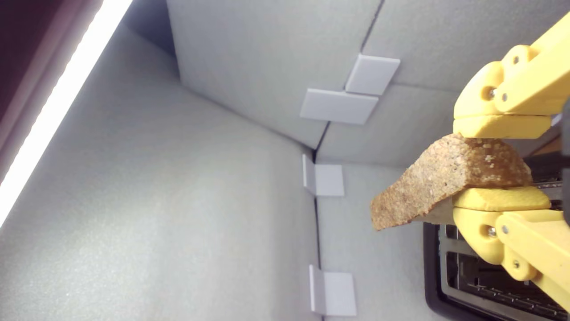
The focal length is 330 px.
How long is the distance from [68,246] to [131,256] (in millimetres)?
71

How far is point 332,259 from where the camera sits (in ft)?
2.207

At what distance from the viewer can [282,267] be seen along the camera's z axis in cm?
57.4

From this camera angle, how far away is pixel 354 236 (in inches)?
27.43

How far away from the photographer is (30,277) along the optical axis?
34.5 cm

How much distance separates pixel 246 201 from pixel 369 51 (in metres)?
0.315

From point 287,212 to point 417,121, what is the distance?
0.986ft

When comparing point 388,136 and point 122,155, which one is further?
point 388,136

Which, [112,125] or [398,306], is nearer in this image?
[112,125]

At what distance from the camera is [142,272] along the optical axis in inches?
16.57

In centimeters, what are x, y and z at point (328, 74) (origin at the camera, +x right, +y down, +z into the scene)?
(8.9, -15.6, 55.1)

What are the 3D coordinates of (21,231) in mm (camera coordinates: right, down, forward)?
(-275, 69, 356)

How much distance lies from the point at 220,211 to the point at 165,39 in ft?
1.015

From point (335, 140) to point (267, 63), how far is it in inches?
9.62

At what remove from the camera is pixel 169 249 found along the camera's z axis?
456mm

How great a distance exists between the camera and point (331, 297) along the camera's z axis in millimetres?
634

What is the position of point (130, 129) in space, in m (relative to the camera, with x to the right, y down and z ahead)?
(-0.215, -0.058, 0.493)

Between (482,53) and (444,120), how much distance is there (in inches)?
6.11

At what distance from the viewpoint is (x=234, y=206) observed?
21.99 inches

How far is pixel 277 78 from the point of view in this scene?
0.574 meters

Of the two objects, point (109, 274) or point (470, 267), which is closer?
point (109, 274)
